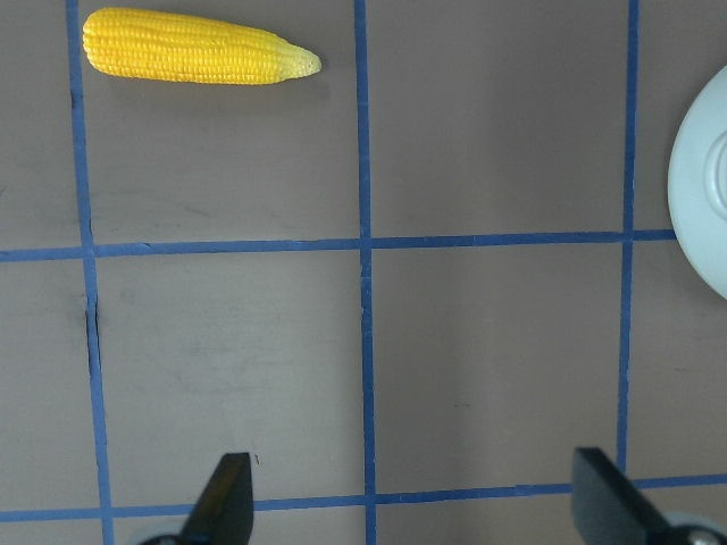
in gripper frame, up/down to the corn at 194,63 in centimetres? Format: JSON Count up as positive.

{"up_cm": 19.4}

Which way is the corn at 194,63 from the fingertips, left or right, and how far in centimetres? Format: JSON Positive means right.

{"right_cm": -14.6}

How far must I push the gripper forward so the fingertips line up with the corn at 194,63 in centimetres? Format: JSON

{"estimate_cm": 26.7}

